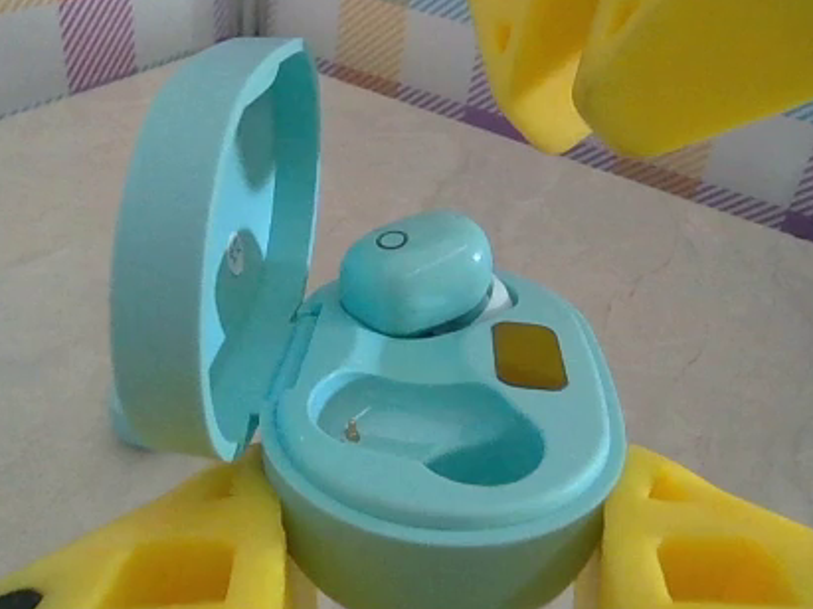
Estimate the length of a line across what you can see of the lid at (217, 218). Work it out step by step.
Physical size ≈ 4.2 cm
Edge pixels: (182, 451), (244, 39)
Apparent size = √((244 − 182)² + (451 − 39)²) = 417 px
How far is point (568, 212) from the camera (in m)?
0.661
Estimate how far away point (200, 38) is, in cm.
89.6
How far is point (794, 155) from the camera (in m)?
0.733
